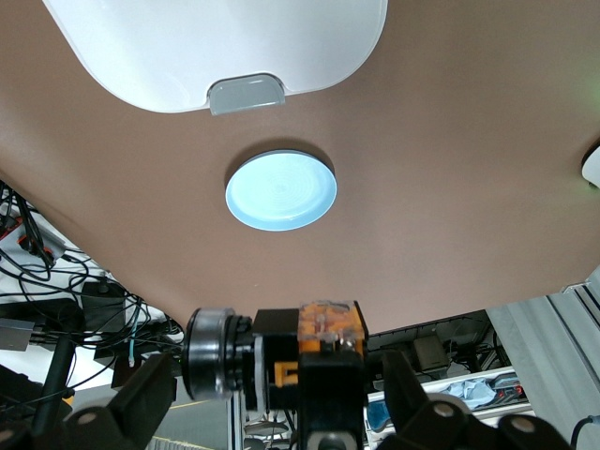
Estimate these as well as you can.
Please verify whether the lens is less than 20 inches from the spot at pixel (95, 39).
Yep
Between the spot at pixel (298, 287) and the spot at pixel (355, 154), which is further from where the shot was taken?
The spot at pixel (298, 287)
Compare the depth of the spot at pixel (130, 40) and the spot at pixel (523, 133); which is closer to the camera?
The spot at pixel (130, 40)
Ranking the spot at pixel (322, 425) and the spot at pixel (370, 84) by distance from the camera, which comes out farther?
The spot at pixel (370, 84)
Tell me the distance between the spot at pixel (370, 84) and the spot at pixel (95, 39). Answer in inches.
13.6 inches
